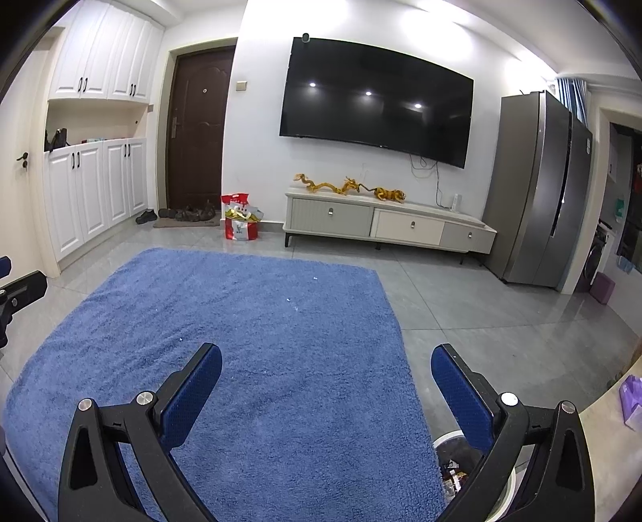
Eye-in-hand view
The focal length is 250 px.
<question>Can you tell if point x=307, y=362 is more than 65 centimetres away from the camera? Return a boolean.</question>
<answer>false</answer>
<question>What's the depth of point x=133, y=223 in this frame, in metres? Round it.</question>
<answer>2.01 metres</answer>
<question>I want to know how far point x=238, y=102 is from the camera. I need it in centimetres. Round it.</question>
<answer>154 centimetres</answer>
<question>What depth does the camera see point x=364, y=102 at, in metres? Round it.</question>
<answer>1.53 metres</answer>
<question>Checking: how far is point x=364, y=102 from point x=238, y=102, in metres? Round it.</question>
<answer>0.99 metres</answer>
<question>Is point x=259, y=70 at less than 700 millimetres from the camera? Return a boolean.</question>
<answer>false</answer>
